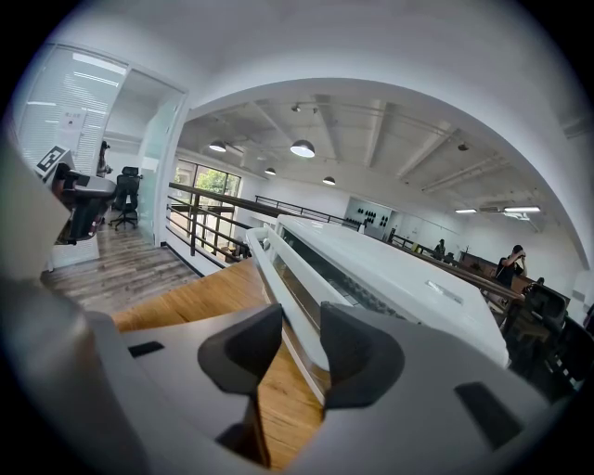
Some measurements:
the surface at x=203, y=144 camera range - 3.91 m.
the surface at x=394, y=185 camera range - 4.95 m.
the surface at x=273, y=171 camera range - 5.99 m.
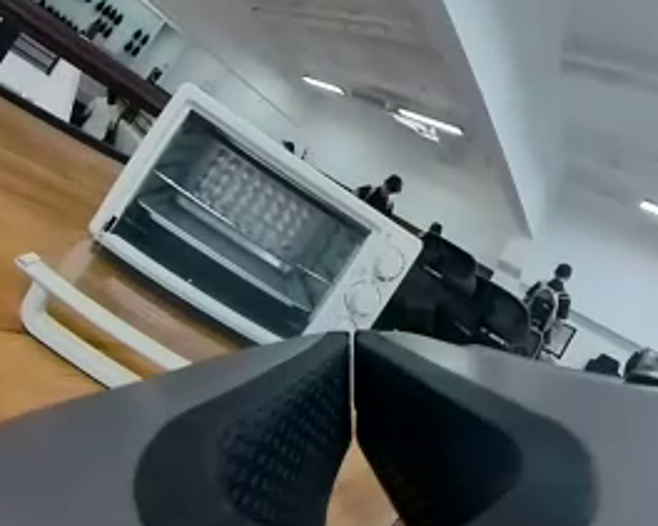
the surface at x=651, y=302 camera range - 4.08 m.
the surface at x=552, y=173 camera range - 4.41 m.
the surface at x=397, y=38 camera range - 4.20 m.
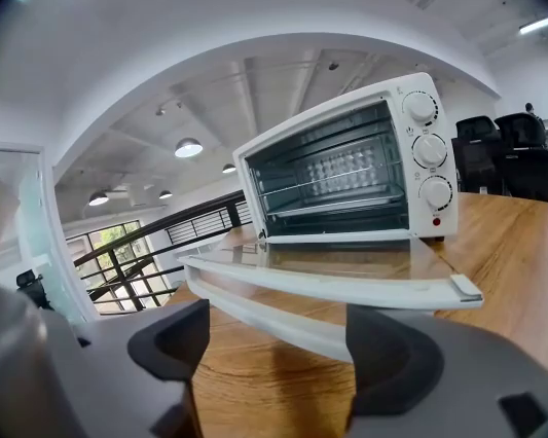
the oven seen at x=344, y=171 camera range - 0.45 m.
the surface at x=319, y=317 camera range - 0.15 m.
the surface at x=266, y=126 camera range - 5.35 m.
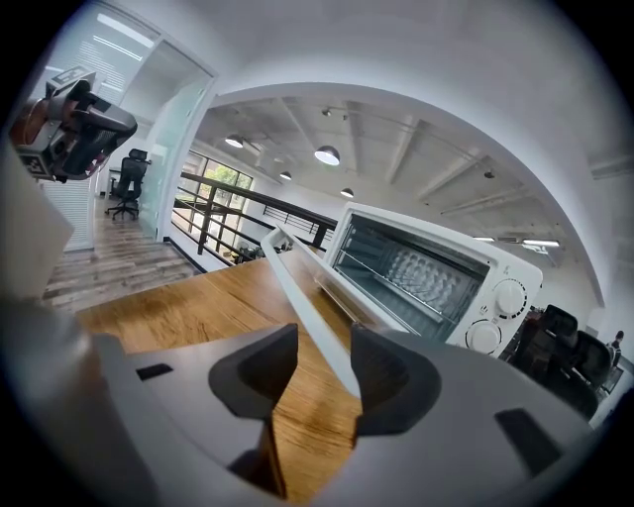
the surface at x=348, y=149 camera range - 4.23 m.
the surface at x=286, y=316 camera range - 0.28 m.
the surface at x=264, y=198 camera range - 1.19 m.
